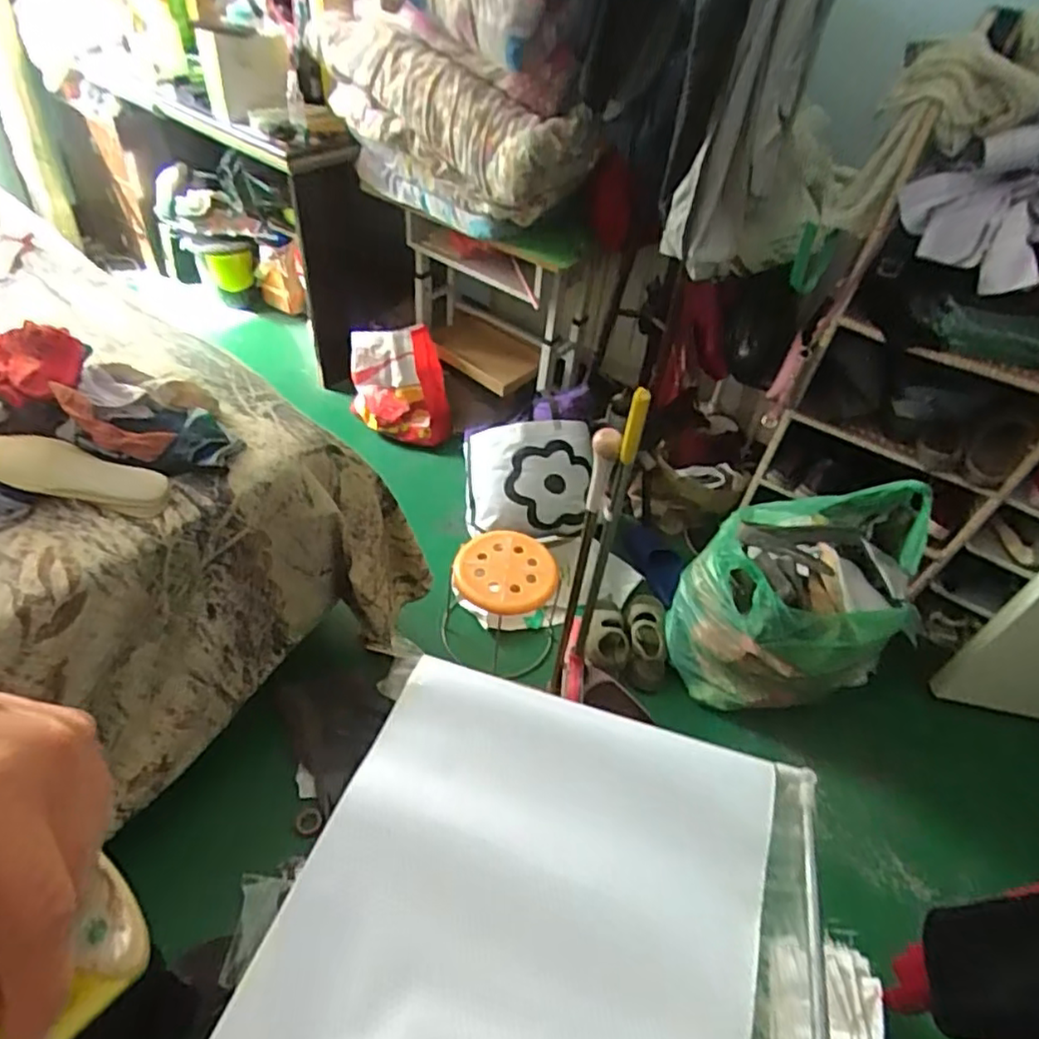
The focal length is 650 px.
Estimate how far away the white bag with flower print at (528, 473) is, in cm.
170.4
